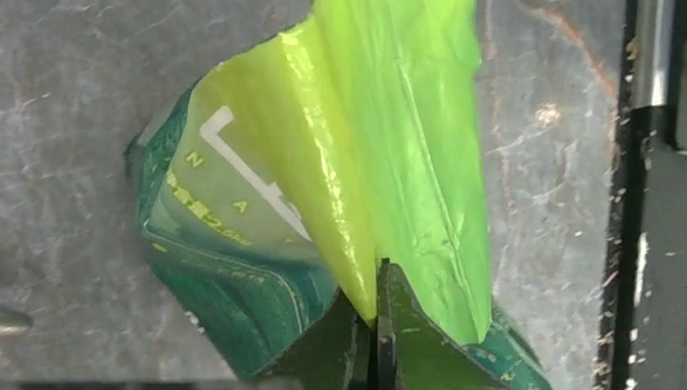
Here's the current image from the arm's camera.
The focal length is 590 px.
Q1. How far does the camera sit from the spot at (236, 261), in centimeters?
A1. 16.2 centimeters

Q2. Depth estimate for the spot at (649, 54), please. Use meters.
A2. 0.346 meters

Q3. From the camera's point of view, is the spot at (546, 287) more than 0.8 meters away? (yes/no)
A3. No

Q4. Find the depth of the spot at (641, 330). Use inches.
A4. 14.0 inches

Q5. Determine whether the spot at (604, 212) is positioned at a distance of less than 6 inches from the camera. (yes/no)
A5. No

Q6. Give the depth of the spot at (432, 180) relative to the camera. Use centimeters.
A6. 15.3 centimeters

